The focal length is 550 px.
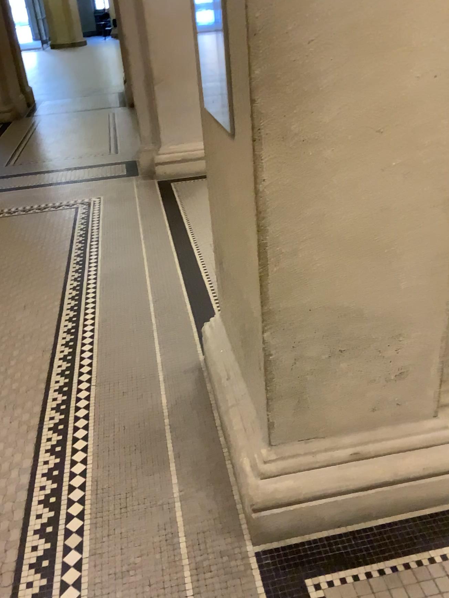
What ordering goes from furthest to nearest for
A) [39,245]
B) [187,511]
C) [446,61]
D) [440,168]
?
[39,245] → [187,511] → [440,168] → [446,61]

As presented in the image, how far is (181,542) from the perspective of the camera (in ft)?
5.71

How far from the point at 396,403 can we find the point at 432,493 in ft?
1.12

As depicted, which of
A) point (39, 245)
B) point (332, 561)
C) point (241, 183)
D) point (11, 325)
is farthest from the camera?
point (39, 245)

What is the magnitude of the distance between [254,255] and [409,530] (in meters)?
1.02

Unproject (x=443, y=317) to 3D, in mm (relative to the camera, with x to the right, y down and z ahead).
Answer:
(624, 54, 1571)

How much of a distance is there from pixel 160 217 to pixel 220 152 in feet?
9.08

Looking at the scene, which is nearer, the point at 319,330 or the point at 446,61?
the point at 446,61

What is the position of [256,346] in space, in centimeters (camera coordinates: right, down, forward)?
(9, 13, 152)

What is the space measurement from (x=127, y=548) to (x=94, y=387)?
0.86 m

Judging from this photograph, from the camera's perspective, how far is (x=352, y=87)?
121 cm

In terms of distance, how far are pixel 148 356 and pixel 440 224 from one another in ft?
5.30

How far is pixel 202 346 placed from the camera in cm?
265

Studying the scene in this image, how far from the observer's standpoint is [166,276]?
3.37 metres

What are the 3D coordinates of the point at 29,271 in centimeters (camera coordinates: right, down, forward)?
(-128, -18, 360)

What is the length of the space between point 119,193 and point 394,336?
3.74 m

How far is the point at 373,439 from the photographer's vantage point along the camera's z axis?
1705 millimetres

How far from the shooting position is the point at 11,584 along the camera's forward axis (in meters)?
1.65

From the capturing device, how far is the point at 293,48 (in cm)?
114

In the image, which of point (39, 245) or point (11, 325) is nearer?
point (11, 325)

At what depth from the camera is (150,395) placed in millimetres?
2401

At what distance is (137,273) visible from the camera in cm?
345
